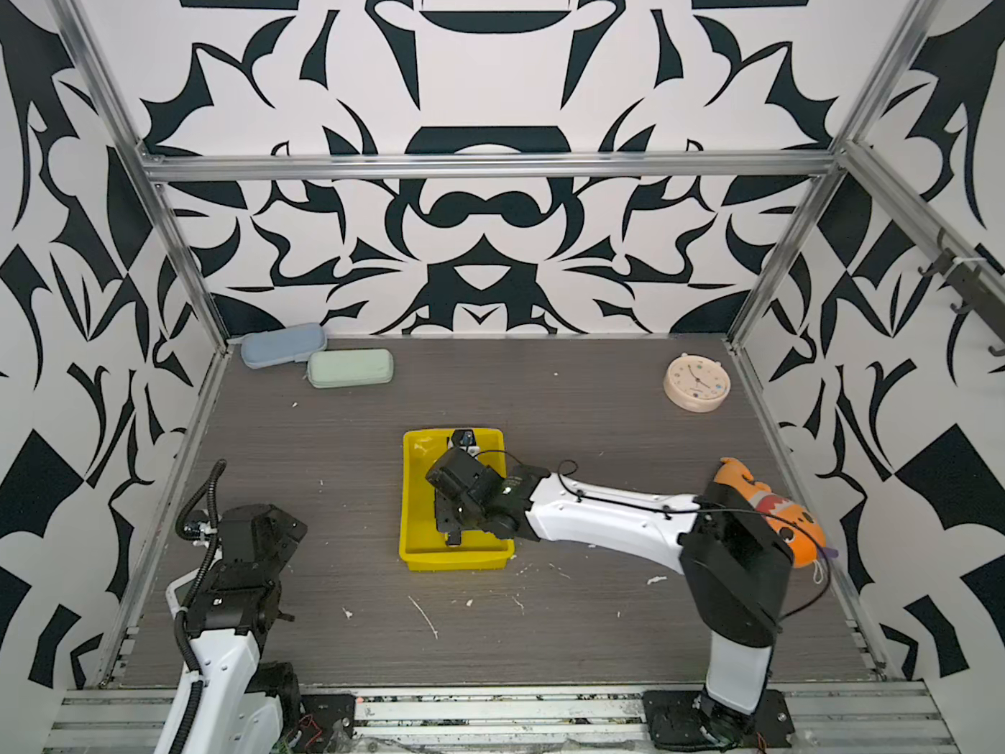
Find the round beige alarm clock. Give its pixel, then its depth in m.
(693, 383), 1.124 m
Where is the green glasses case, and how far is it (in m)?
(360, 366), 1.145 m
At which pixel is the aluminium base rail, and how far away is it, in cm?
(85, 727), 76.7 cm
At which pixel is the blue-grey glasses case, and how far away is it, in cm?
(259, 349), 118.3 cm
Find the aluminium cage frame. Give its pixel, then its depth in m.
(827, 164), 0.944 m
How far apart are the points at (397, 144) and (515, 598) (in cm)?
78.6
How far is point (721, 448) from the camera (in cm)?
110.4
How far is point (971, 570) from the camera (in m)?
0.706
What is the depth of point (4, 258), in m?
0.684
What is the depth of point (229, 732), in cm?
57.8
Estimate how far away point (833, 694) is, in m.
0.790
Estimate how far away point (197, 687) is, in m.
0.505
